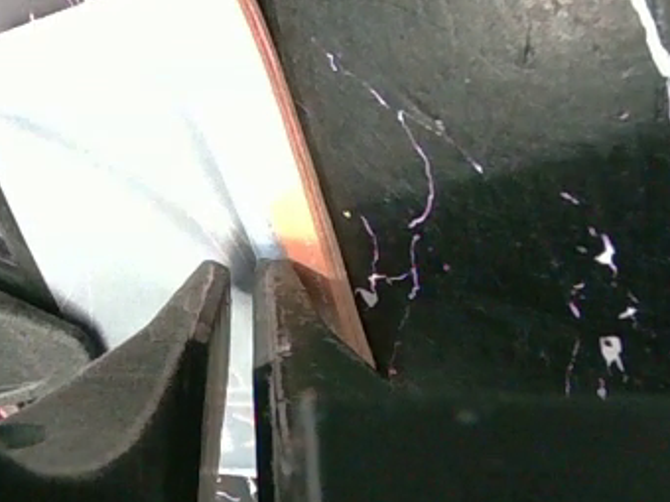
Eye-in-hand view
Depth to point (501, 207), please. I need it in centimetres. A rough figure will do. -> About 11 centimetres
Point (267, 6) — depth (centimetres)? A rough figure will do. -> About 12 centimetres
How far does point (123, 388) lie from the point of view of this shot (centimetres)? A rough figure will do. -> About 9 centimetres
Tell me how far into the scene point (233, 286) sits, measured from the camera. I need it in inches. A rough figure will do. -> About 6 inches
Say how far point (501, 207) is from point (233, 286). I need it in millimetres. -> About 62 millimetres
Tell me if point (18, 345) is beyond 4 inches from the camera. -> Yes
